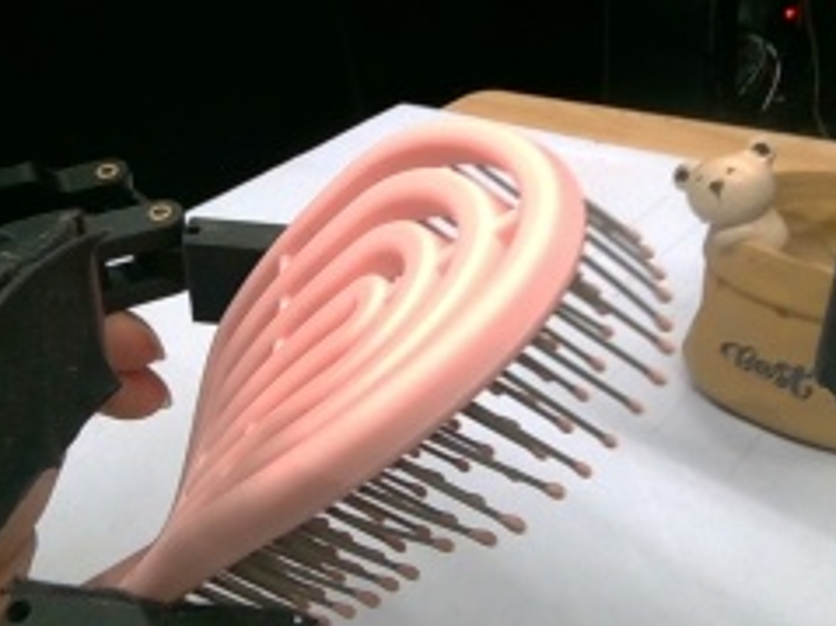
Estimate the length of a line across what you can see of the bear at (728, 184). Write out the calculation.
Physical size ≈ 2.9 cm
Edge pixels: (723, 154), (738, 240)
Size in pixels = √((738 − 723)² + (240 − 154)²) = 87 px
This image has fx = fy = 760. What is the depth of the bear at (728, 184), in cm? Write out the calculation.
Depth = focal length × physical size ÷ size in pixels = 760 × 2.9 ÷ 87 = 25.3 cm
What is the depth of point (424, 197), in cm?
11.8
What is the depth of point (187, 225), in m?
0.16
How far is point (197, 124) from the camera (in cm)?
129.0
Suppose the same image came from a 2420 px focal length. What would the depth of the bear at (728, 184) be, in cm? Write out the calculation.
Depth = focal length × physical size ÷ size in pixels = 2420 × 2.9 ÷ 87 = 80.7 cm
